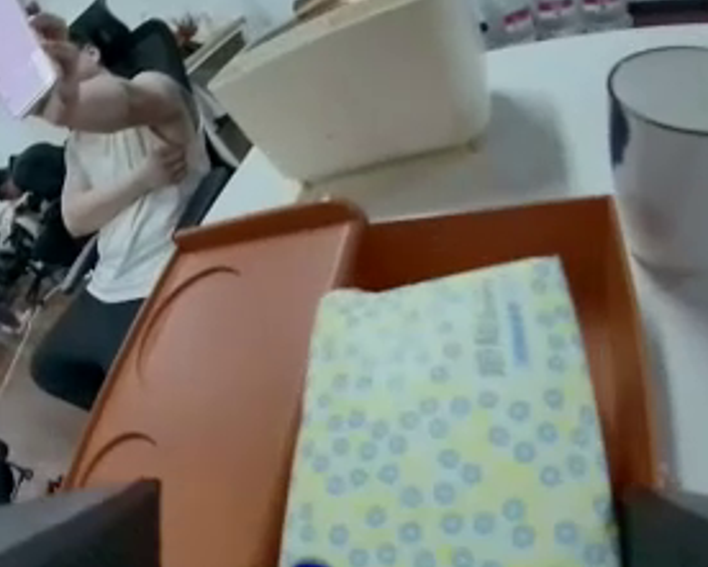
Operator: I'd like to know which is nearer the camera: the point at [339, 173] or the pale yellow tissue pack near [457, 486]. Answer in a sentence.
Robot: Between the point at [339, 173] and the pale yellow tissue pack near [457, 486], the one that comes first in depth is the pale yellow tissue pack near [457, 486].
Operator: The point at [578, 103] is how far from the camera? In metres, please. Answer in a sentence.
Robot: The point at [578, 103] appears at a camera distance of 0.273 metres.
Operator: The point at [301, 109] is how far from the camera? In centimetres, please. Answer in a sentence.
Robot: The estimated depth of the point at [301, 109] from the camera is 28.6 centimetres.
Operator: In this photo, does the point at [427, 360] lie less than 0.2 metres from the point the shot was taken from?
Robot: yes
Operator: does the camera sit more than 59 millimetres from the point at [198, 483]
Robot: yes
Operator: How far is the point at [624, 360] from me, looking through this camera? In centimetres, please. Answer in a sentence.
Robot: The z-distance from the camera to the point at [624, 360] is 12.6 centimetres.
